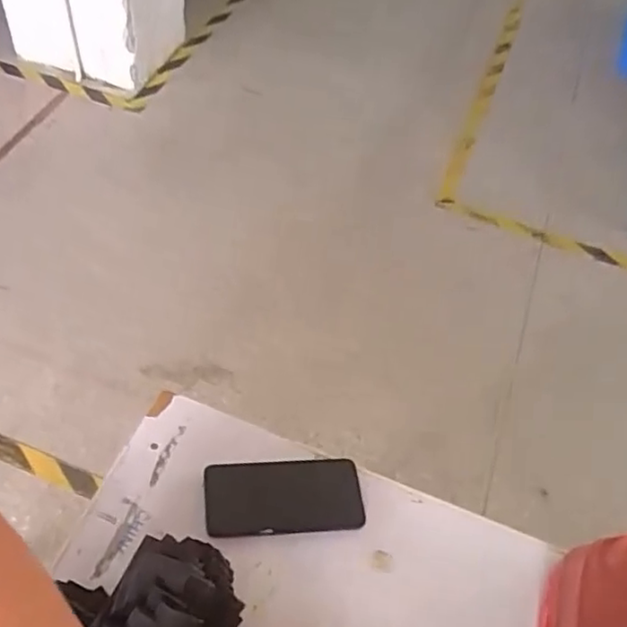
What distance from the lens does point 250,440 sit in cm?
71.4

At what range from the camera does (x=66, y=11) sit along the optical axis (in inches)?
94.34

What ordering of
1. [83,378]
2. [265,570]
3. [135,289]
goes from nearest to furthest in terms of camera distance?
1. [265,570]
2. [83,378]
3. [135,289]

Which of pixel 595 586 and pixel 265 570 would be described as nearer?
pixel 595 586

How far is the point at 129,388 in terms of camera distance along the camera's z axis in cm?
167.7

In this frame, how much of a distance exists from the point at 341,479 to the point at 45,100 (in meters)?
2.26

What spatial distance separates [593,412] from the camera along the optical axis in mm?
2640

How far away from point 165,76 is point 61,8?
0.43 metres

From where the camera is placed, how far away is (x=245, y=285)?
2023mm

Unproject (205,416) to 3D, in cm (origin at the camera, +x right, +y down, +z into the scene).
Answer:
(-12.5, 11.9, 73.4)

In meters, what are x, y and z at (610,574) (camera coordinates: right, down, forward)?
(0.256, 0.228, 0.574)

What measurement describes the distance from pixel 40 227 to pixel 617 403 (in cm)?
220.8

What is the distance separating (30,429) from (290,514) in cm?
111.4

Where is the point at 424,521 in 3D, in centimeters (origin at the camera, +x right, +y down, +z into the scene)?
(11.7, 22.1, 68.7)

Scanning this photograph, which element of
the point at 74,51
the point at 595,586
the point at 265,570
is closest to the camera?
the point at 595,586

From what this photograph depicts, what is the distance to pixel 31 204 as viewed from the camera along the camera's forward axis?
7.041ft

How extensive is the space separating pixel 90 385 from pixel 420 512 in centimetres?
120.0

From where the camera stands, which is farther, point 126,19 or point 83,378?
point 126,19

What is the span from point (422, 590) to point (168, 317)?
151.4 centimetres

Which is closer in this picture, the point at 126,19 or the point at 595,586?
the point at 595,586

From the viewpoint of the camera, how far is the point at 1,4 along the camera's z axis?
2.45 meters

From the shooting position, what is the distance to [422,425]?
228.1 centimetres

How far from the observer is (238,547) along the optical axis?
63.9 centimetres
